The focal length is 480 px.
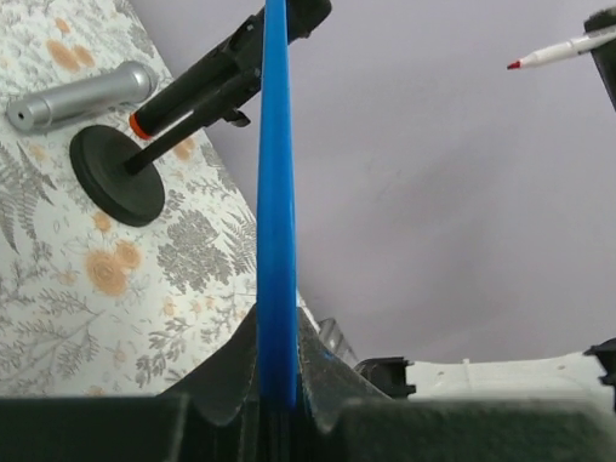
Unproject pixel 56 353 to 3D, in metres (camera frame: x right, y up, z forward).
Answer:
(-0.181, -0.088, 0.328)

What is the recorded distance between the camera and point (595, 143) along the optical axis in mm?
698

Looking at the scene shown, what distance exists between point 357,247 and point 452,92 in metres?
0.28

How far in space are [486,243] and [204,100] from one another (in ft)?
1.63

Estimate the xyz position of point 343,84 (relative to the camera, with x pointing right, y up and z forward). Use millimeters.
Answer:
(54, 224, 744)

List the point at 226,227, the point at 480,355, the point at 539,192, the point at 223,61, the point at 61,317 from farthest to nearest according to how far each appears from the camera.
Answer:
1. the point at 480,355
2. the point at 539,192
3. the point at 226,227
4. the point at 223,61
5. the point at 61,317

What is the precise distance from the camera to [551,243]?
745 mm

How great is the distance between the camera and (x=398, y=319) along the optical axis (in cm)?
81.9

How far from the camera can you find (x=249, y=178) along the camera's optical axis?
2.556ft

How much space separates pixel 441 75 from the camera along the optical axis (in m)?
0.71

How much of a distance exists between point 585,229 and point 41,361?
738 millimetres

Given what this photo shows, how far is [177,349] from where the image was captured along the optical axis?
44.8 cm

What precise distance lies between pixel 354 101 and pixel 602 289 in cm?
48.1

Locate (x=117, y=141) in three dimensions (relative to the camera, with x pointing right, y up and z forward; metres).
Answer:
(-0.201, 0.094, 0.496)

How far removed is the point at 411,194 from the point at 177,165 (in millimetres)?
362

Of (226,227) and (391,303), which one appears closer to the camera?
(226,227)

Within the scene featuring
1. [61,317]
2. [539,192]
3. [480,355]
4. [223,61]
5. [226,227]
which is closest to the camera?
[61,317]

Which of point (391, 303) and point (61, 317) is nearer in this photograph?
point (61, 317)

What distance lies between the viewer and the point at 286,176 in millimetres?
92

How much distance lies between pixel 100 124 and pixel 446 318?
605mm

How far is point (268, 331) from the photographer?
3.35 inches

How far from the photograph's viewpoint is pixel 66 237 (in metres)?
0.39
